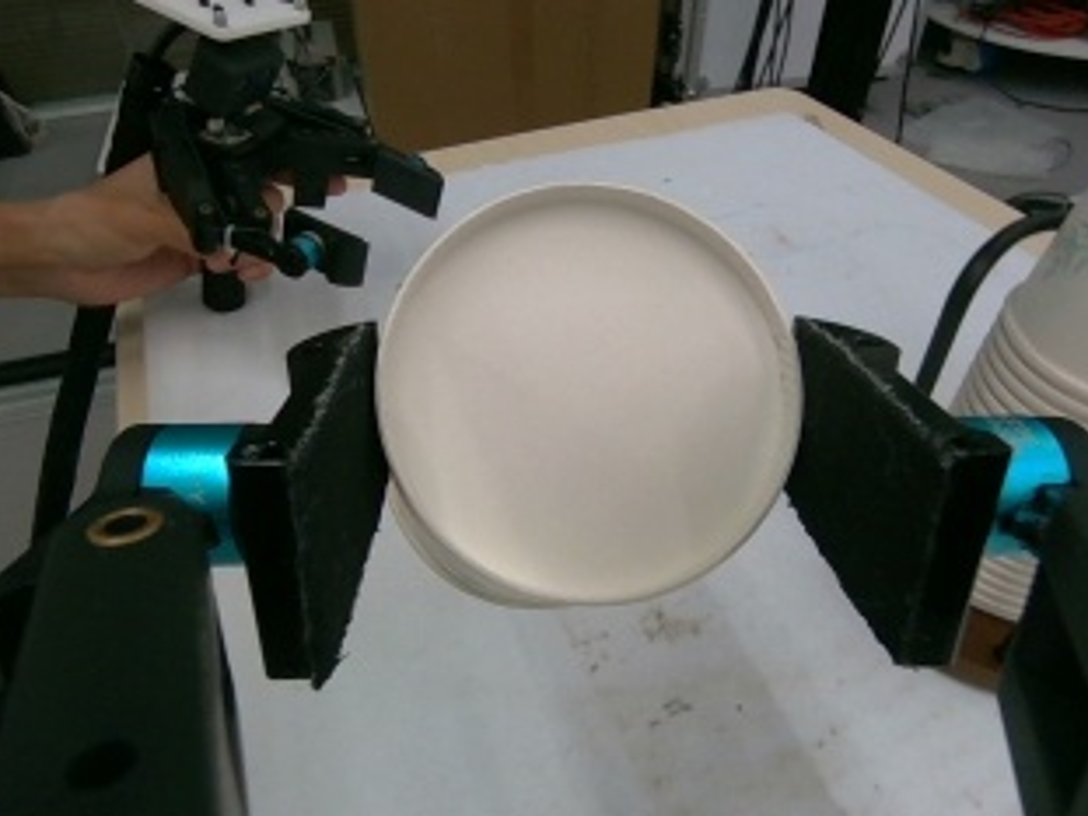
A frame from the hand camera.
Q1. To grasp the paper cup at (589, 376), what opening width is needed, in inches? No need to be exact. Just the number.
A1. 2

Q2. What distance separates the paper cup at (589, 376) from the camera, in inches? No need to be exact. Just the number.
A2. 4

